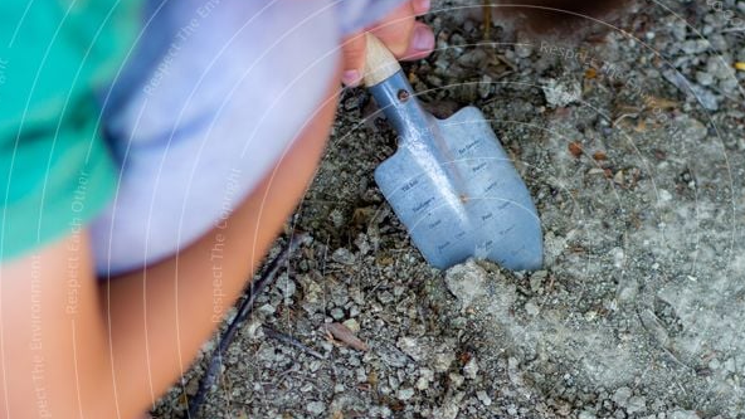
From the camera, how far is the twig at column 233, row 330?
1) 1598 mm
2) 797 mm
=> 2
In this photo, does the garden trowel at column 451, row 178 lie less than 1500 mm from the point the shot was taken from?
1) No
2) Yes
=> 2
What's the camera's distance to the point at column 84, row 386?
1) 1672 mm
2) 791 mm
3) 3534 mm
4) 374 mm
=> 2
